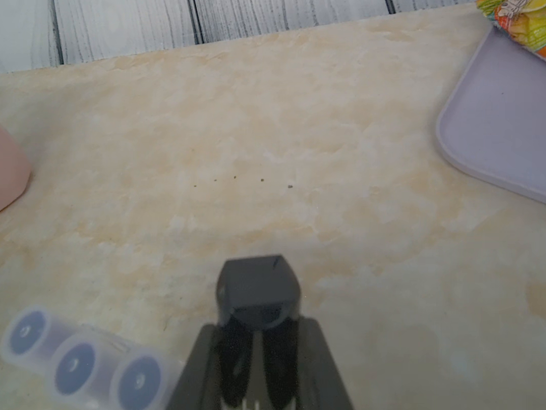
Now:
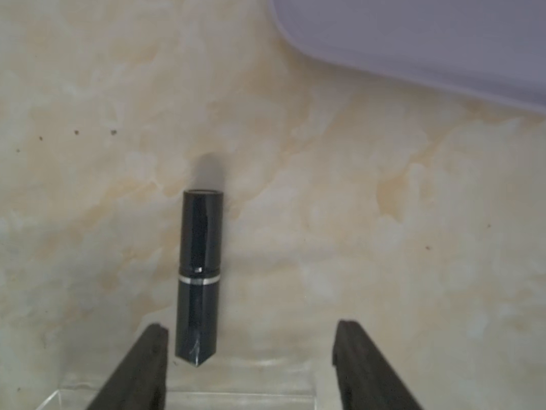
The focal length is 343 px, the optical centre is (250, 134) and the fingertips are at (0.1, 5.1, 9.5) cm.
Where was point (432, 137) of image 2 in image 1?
out of view
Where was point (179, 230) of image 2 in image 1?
[322, 268]
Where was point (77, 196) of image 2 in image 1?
[245, 219]
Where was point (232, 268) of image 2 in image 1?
[366, 316]
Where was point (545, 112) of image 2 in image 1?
out of view
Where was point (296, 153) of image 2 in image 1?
[444, 239]
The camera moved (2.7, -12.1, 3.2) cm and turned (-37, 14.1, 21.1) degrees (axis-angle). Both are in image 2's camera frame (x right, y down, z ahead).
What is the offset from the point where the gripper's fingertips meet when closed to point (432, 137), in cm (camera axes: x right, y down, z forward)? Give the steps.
In image 1: out of view, so can't triangulate
Depth ≈ 16.0 cm
Right of the camera = (x − centre x) × depth / focal length = (432 − 250) × 16.0 / 343 = 8.5 cm
Down from the camera = (y − centre y) × depth / focal length = (137 − 134) × 16.0 / 343 = 0.1 cm
From the fingertips = (right, down, depth) − fingertips = (8.5, 0.1, 16.0) − (0.1, 5.1, 9.5) = (8.4, -5.0, 6.5) cm
Between the fingers? no
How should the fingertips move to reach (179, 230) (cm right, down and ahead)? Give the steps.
In image 1: (322, 268)
Lens distortion: small
With the camera's turn undone = (322, 268) rotated by (37, -14.1, -21.1) degrees = (235, 23)
Shift in y = 23 − 230 = -207 px
Pixels from centre = 23 − 134 = -111 px
Depth = (focal length × move down − pixels from centre × move ahead) / shift = (343 × (-12.1) − (-111) × 3.2) / (-207) = (-4150.3 − (-355.2)) / (-207) = -3795.1 / (-207) = 18.3 cm
Right of the camera ≈ -3.8 cm
Down from the camera ≈ 4.8 cm
From the fingertips = (right, down, depth) − fingertips = (-3.8, 4.8, 18.3) − (0.1, 5.1, 9.5) = (-3.9, -0.3, 8.8) cm
Between the fingers? no
